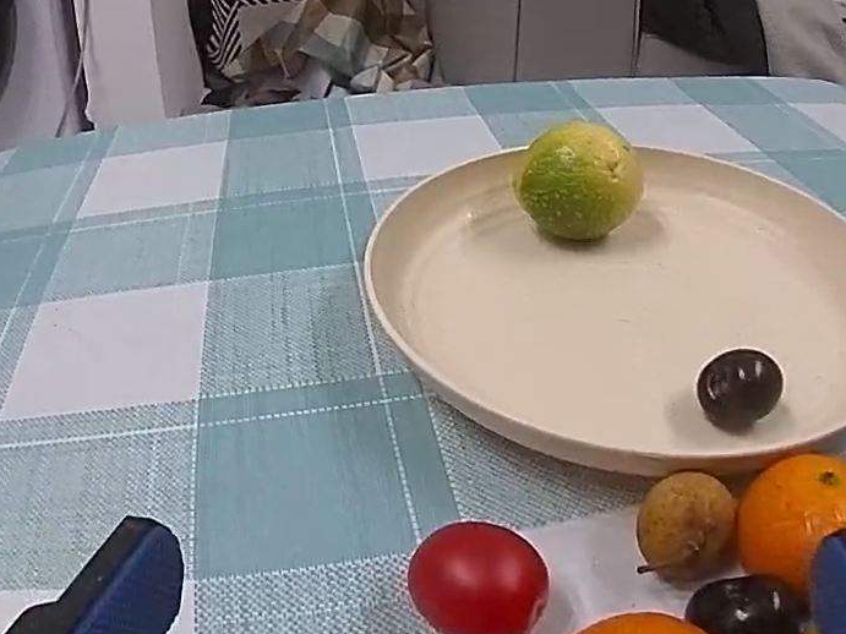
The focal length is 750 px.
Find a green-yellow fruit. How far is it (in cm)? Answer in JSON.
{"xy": [578, 182], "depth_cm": 28.5}
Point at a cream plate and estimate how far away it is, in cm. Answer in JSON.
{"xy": [578, 354], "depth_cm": 25.3}
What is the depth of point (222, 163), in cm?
38.4
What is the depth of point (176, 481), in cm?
20.4
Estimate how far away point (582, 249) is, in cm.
30.8
